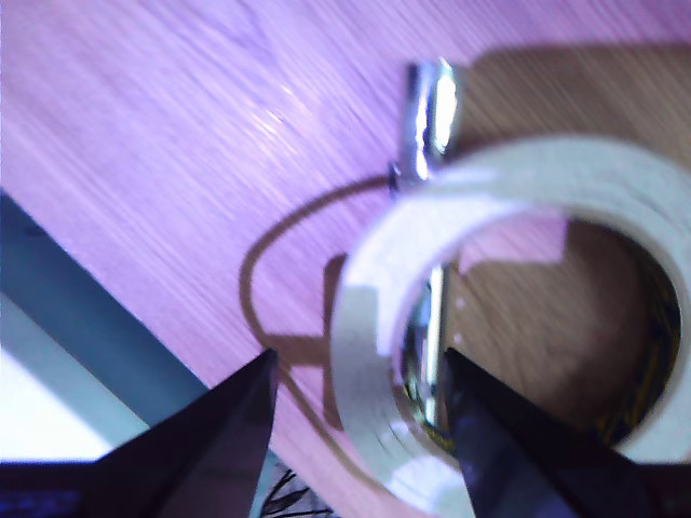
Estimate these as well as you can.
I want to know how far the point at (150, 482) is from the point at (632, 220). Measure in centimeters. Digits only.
12.3

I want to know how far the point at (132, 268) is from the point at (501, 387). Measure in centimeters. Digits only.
13.0

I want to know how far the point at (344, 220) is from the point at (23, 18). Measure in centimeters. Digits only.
12.0

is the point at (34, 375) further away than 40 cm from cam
No.

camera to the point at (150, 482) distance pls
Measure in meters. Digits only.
0.067

